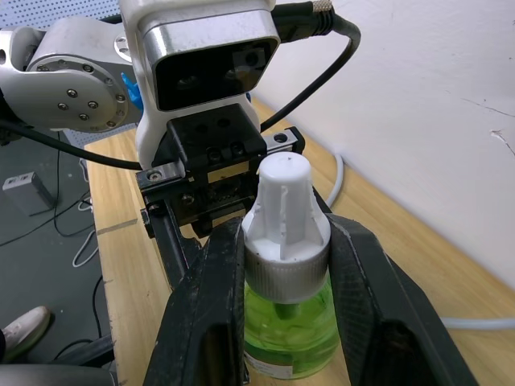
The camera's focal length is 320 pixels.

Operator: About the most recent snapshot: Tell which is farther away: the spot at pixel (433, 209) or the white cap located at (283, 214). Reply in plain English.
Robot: I think the spot at pixel (433, 209).
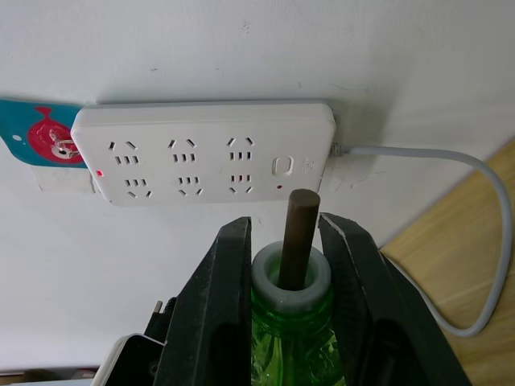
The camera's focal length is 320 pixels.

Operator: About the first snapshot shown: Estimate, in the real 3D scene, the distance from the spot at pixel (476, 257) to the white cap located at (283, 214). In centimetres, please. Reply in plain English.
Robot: Around 30.0 centimetres, point to point.
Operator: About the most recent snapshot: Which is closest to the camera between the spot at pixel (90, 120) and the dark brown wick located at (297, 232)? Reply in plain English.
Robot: The dark brown wick located at (297, 232) is nearer the lens.
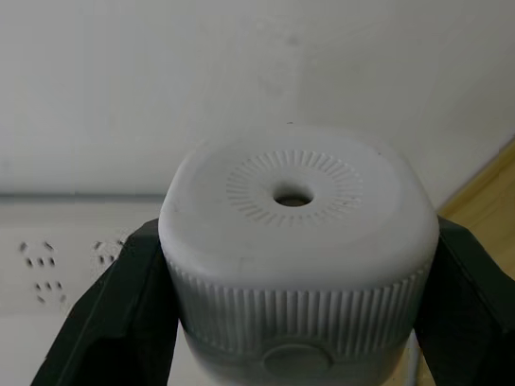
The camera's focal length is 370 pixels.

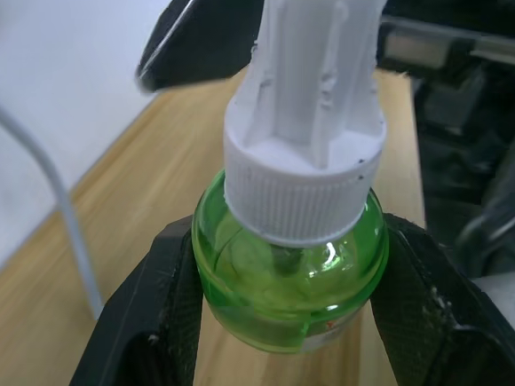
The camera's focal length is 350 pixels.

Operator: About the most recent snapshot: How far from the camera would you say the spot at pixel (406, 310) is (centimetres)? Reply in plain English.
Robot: 6.8 centimetres from the camera.
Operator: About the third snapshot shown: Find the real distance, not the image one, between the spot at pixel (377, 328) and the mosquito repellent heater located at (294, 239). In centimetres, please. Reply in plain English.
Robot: approx 2.3 centimetres
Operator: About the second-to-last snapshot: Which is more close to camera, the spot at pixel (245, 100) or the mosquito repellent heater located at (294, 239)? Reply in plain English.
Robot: The mosquito repellent heater located at (294, 239).
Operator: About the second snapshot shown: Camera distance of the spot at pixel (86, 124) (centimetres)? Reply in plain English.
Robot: It's about 21.4 centimetres away.
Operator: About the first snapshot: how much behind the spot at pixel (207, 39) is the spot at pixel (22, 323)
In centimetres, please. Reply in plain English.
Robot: 78.5 centimetres, approximately.
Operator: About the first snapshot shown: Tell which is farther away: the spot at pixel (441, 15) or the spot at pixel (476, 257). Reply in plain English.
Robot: The spot at pixel (476, 257) sits farther back.
